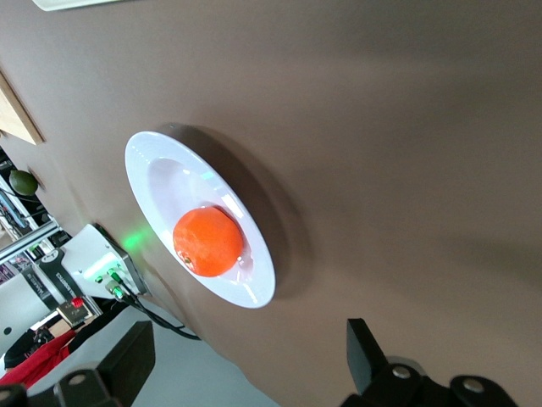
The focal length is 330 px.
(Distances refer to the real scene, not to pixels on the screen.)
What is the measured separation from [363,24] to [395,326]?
0.23 meters

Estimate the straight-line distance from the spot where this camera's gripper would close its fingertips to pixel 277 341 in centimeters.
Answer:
32.6

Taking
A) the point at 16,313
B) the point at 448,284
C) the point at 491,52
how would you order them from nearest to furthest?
1. the point at 491,52
2. the point at 448,284
3. the point at 16,313

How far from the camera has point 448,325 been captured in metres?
0.23

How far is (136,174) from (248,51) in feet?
0.70

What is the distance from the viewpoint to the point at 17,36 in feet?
1.53

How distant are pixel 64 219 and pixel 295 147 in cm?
113.2

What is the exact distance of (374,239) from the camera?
0.23 meters

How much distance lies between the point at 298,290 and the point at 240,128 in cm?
17.9

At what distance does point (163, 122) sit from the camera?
0.34 m

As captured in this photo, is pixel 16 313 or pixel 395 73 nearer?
pixel 395 73

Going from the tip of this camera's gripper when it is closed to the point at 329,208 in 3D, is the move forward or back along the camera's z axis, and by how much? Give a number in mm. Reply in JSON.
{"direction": "forward", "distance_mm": 84}

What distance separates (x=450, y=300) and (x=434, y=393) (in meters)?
0.14

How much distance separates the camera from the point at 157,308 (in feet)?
2.89

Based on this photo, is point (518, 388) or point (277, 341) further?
point (277, 341)

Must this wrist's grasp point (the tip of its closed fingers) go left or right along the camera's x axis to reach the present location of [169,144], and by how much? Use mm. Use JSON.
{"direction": "left", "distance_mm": 79}

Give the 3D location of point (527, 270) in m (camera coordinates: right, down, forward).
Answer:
(0.137, 0.035, 0.175)

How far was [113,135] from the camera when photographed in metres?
0.43

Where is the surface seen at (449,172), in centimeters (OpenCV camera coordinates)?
(9.4, -1.7, 17.3)

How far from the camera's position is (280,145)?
24.4cm

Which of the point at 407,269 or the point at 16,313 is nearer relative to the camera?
the point at 407,269

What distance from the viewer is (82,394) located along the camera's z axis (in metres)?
0.10

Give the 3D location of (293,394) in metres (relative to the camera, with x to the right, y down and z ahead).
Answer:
(0.034, 0.319, 0.548)

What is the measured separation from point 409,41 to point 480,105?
0.04 m

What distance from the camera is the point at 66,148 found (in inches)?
24.25

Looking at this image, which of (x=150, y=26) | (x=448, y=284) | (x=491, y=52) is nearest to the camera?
(x=491, y=52)

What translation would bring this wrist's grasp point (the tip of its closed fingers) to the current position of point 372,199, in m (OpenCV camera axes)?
(0.076, -0.063, 0.053)
